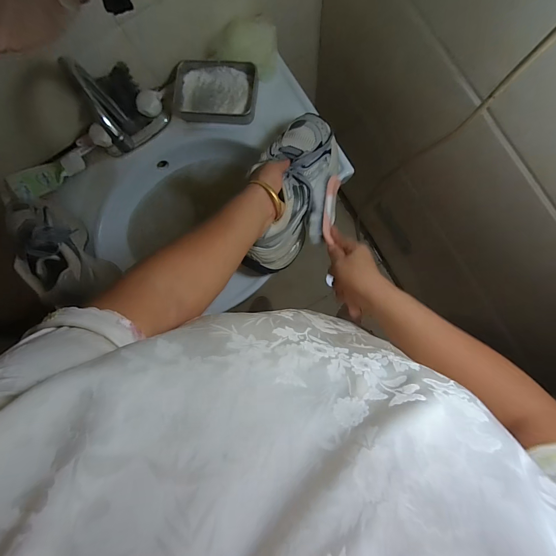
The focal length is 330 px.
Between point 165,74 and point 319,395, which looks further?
point 165,74

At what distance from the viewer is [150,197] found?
0.642 m

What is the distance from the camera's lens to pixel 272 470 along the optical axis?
15.2 centimetres

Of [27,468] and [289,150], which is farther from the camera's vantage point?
[289,150]

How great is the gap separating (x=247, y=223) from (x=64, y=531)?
1.065 feet

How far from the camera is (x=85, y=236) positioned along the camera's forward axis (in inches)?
23.47

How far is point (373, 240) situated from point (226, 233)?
95.8 cm

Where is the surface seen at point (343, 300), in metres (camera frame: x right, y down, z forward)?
(0.092, 0.031, 0.457)

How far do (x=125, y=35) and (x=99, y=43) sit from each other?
4.0 centimetres

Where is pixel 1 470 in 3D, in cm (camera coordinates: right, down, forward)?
(-10.2, 7.1, 12.1)

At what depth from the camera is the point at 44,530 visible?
0.365 feet

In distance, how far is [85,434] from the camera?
0.138m

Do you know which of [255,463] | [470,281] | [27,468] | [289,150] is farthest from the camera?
[470,281]

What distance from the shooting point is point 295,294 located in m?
1.302

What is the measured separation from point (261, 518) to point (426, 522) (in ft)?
0.240

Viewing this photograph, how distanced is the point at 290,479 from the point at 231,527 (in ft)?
0.110

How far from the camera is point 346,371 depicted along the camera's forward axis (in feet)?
0.722

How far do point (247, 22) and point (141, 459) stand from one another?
0.654 m

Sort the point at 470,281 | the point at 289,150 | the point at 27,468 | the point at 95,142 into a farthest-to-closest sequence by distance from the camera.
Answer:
the point at 470,281 → the point at 95,142 → the point at 289,150 → the point at 27,468

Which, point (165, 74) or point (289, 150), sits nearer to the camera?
point (289, 150)

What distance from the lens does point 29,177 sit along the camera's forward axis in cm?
60.2

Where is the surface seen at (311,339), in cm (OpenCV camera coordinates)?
(2.7, 5.0, 26.4)

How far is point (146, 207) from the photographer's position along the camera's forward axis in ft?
2.115
